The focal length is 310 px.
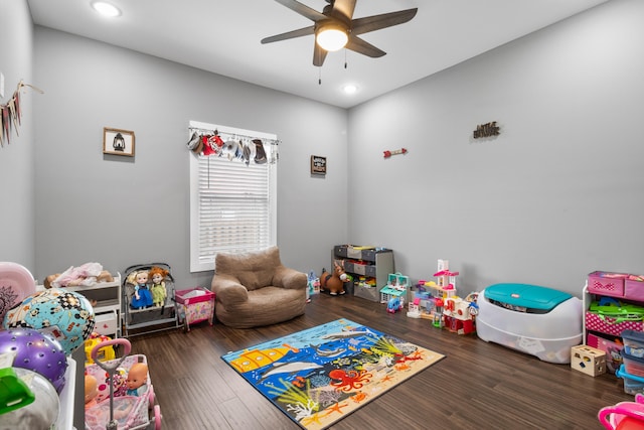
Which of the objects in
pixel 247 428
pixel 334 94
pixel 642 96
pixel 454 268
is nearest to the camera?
pixel 247 428

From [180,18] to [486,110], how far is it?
3.27 metres

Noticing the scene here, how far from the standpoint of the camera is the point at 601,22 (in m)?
2.71

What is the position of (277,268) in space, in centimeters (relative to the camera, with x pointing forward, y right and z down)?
(418, -60, 71)

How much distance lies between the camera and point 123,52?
337 centimetres

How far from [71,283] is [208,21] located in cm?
260

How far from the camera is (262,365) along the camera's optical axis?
2541 millimetres

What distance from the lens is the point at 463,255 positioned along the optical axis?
12.3 ft

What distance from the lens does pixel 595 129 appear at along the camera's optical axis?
9.05 feet

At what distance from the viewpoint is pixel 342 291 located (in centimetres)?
474

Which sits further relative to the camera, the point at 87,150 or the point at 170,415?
the point at 87,150

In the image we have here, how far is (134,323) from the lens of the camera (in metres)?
3.24

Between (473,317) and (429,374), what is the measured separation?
1.06 meters

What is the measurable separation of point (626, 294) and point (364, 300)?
2.75m

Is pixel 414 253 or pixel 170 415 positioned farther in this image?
pixel 414 253

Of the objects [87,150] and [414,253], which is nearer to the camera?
[87,150]

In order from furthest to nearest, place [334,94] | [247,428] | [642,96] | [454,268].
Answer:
[334,94]
[454,268]
[642,96]
[247,428]

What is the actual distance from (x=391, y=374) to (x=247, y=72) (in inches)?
145

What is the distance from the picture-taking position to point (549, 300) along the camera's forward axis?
2.66 meters

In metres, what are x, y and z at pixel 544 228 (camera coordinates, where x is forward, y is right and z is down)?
(3.07, 2.18, 0.13)

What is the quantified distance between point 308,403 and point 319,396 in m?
0.10

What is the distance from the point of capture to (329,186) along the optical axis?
512cm

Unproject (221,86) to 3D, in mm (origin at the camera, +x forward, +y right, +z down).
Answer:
(4031, -1288, -1657)
